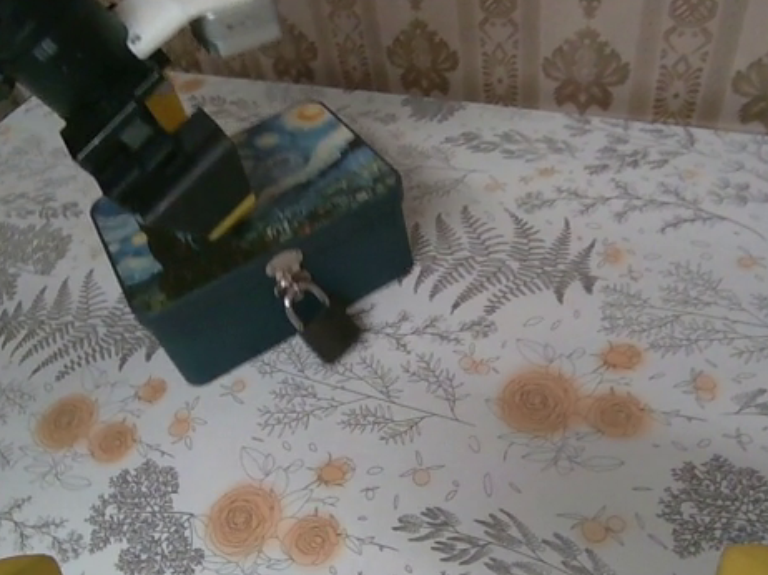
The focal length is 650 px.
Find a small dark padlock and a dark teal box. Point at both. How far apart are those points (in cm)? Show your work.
Small dark padlock: at (331, 333), depth: about 39.7 cm
Dark teal box: at (328, 191), depth: about 39.1 cm
Offset in the image plane: about 8.5 cm
Depth offset = 39.7 - 39.1 = 0.6 cm
Straight-line distance = sqrt(offset in the image plane^2 + depth offset^2) = sqrt(8.5^2 + 0.6^2) = 8.5 cm
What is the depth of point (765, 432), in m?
0.328
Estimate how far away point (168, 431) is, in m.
0.392
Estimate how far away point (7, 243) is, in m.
0.542
